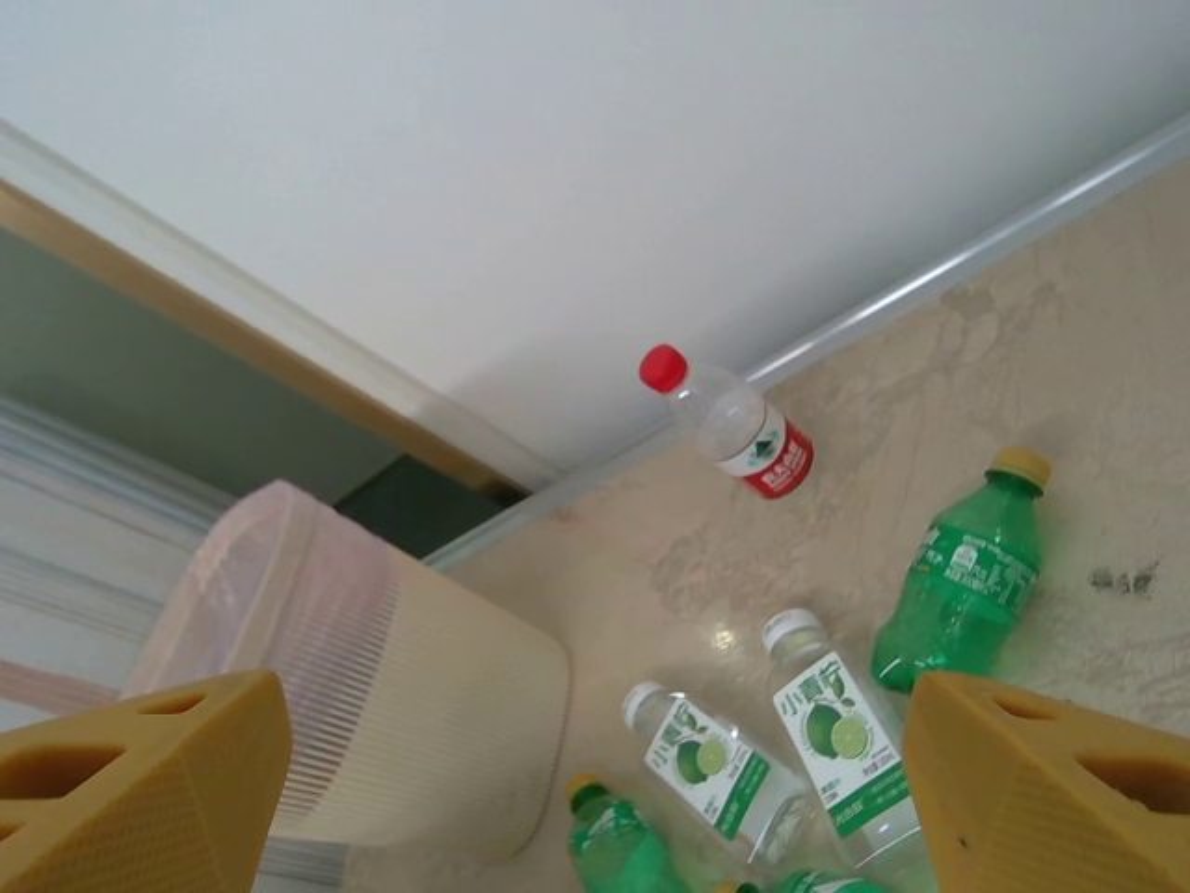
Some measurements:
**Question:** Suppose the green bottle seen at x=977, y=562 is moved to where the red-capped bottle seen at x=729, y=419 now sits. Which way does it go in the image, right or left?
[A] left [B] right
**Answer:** [A]

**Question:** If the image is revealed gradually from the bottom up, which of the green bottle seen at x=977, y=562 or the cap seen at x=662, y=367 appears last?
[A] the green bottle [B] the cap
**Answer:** [B]

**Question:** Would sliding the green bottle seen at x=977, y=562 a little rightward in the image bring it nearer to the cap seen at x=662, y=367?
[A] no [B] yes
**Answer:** [A]

